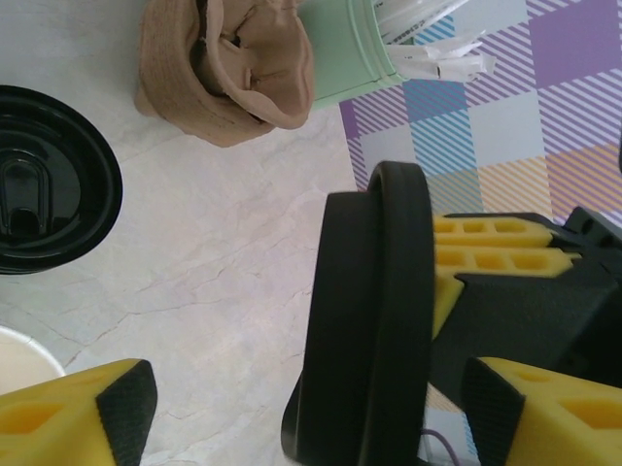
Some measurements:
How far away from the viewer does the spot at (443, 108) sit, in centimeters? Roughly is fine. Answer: 57 centimeters
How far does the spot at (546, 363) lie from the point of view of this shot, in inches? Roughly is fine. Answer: 4 inches
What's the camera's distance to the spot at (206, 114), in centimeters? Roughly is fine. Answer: 26 centimeters
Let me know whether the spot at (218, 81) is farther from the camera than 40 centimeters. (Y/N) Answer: N
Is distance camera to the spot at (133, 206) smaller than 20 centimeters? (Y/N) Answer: N
